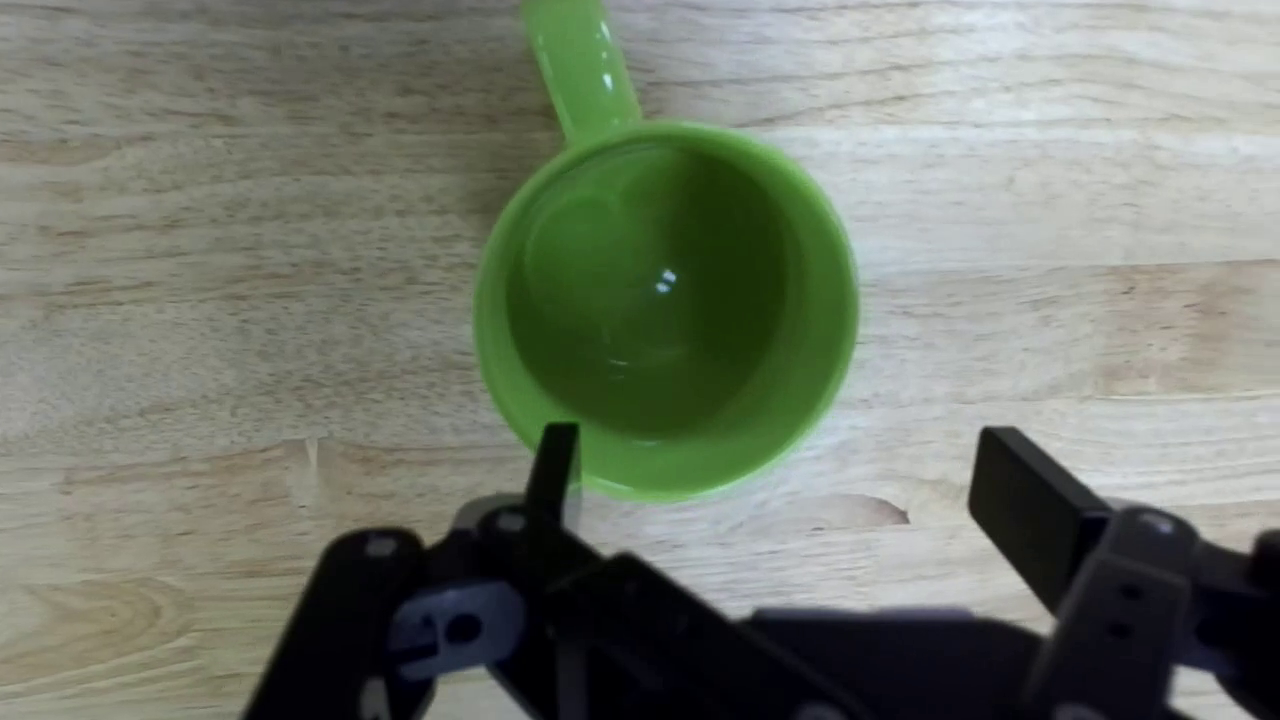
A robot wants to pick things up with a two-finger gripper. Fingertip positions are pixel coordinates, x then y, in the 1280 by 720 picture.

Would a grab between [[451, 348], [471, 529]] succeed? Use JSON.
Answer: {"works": false, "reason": "finger_hits_object"}

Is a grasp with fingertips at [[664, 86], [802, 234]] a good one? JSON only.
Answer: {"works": false, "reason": "finger_hits_object"}

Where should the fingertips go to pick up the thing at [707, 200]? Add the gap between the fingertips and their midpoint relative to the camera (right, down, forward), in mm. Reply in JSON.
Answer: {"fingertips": [[557, 438], [626, 98]], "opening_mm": 90, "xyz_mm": [-14, -22, 188]}

